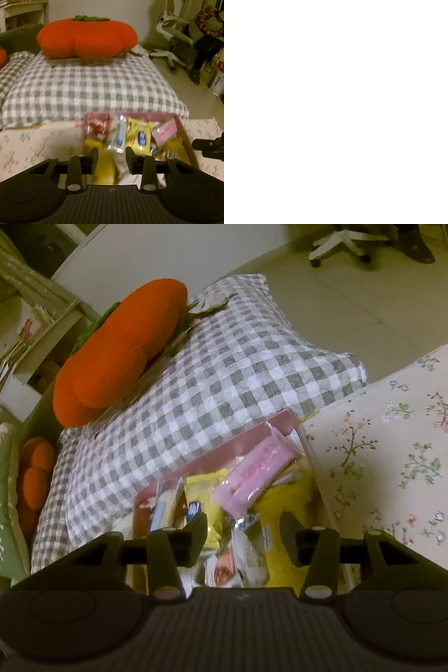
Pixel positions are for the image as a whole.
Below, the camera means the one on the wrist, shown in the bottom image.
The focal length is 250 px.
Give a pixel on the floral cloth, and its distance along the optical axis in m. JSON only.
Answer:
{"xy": [434, 448], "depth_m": 0.191}

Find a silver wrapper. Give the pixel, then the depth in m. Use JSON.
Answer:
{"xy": [248, 522], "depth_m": 0.234}

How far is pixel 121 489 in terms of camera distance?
1.271 ft

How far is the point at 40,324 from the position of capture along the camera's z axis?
140.4 centimetres

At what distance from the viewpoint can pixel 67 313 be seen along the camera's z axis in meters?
1.408

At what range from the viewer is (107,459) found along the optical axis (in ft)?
1.324

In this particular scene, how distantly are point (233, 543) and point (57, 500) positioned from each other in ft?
1.707

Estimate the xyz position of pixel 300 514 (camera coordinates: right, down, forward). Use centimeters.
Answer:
(6.4, 5.7, 20.5)

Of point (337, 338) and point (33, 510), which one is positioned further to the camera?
point (337, 338)

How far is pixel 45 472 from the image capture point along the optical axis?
23.18 inches

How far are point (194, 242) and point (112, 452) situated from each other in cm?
187.2

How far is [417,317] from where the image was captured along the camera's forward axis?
65.0 centimetres

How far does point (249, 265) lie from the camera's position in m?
1.639

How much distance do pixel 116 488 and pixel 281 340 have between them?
337 millimetres

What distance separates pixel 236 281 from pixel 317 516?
0.600 meters

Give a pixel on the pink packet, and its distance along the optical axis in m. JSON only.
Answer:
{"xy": [258, 465], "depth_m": 0.248}

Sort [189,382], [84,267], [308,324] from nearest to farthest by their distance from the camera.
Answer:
[189,382] → [308,324] → [84,267]

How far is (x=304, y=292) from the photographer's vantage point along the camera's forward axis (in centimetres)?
111.5

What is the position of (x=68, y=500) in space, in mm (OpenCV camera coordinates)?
(-322, 104, 449)

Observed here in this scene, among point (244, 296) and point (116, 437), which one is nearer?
point (116, 437)
